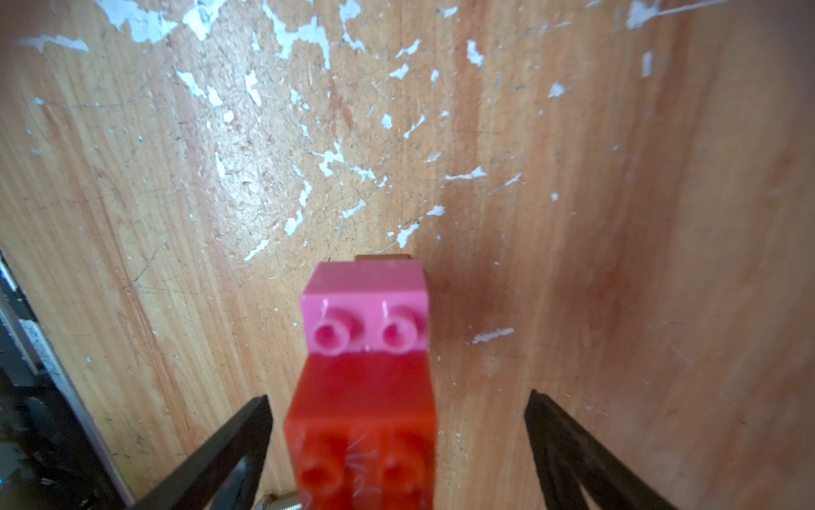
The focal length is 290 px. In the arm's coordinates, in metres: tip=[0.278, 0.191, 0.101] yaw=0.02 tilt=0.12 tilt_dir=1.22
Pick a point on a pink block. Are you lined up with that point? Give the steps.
Pink block: at (363, 301)
Where the gripper would land: (395, 283)
Offset right in the picture ≈ -0.010 m
Offset up in the picture ≈ 0.045 m (measured in the arm's xy plane; from this camera angle, the point appears below the landing spot)
Picture right, in the arm's axes = (cos(yaw), sin(yaw)) = (cos(0.02), sin(0.02)) = (1.000, 0.020)
Picture up, in the arm's axes = (-sin(yaw), cos(yaw)) = (-0.020, 1.000)
Move = offset right × picture right + offset up × picture up = -0.010 × (1.000, 0.020) + 0.045 × (-0.020, 1.000) = (-0.011, 0.045) m
Target = tip + move = (0.278, 0.191) + (-0.011, 0.045) = (0.267, 0.236) m
Length of the move = √((-0.011)² + 0.045²) = 0.046 m
Lined up (within 0.02 m)? 0.046 ≥ 0.02, so no
